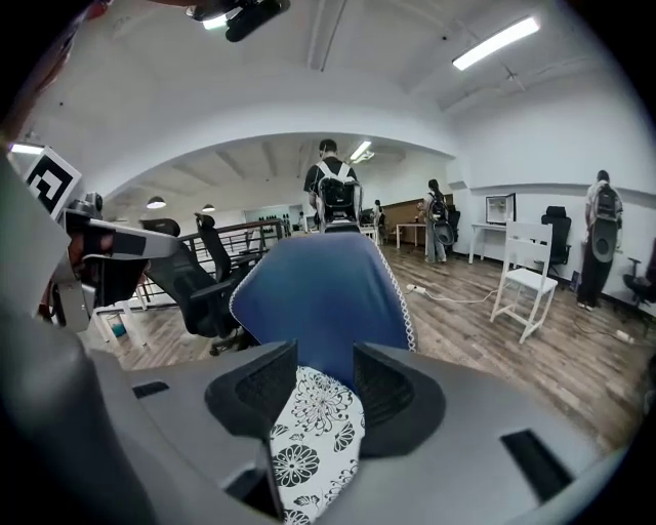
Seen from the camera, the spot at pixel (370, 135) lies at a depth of 5.8 ft.
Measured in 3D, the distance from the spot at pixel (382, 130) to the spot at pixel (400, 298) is 8.5 ft.
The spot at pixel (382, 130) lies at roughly 5.8 ft from the camera.
